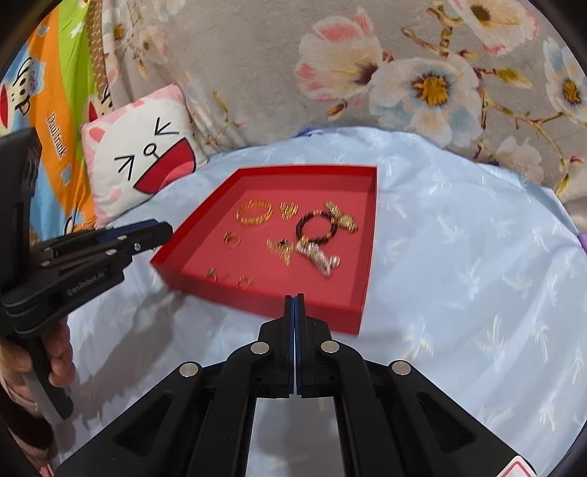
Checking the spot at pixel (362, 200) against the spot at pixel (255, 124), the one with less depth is the spot at pixel (362, 200).
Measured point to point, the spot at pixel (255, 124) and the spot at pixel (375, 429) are 0.590 m apart.
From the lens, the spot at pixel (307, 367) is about 0.073 m away.
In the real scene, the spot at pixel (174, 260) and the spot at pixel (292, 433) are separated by 0.247 m, point to point.
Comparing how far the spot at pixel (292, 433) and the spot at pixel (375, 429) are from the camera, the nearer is the spot at pixel (375, 429).
